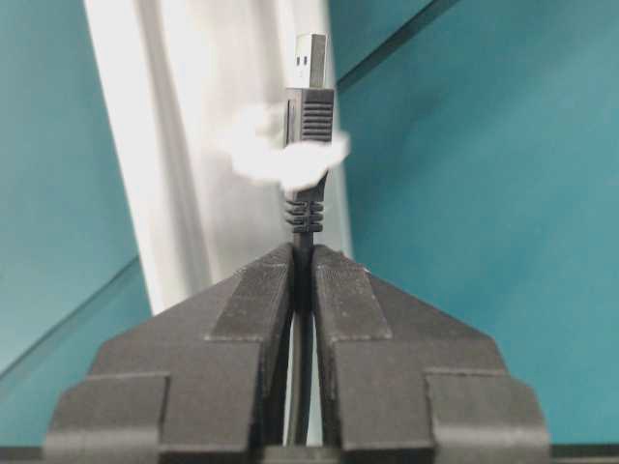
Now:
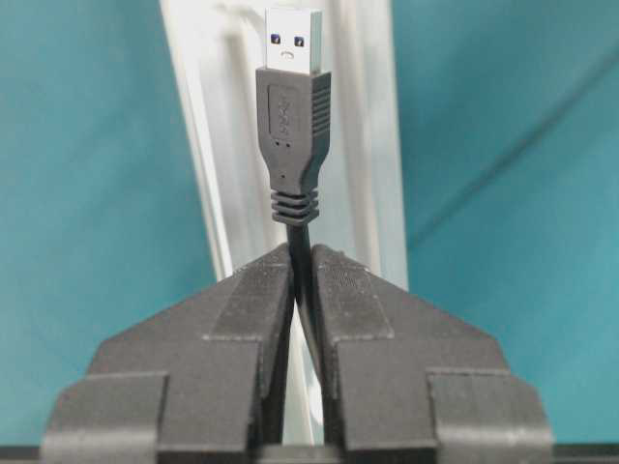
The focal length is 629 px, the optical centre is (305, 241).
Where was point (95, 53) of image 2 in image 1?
out of view
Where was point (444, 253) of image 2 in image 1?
[396, 84]
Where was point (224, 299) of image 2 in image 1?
on the gripper
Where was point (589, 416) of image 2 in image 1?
[607, 324]
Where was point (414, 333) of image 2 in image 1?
on the gripper
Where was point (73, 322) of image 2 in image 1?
out of view
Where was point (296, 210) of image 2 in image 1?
moved
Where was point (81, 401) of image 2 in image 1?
on the gripper
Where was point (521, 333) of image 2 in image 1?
[507, 201]
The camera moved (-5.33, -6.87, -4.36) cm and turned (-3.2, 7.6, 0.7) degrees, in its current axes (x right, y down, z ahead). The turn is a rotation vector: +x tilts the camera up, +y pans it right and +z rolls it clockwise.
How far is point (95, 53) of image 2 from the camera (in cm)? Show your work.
In image 1: out of view, so can't triangulate
Depth by eye ≈ 18.4 cm
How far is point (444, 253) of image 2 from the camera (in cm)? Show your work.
In image 1: (396, 84)
Lens distortion: small
Without the rotation = (396, 84) rotated by (3.2, -7.6, -0.7) degrees = (311, 47)
Parallax in y = 47 - 253 = -206 px
Pixels from centre = 47 - 241 = -194 px
Depth = (focal length · move down - pixels from centre · move ahead) / parallax = (629 · (-6.87) - (-194) · (-4.36)) / (-206) = (-4321.23 - 845.84) / (-206) = -5167.07 / (-206) = 25.1 cm
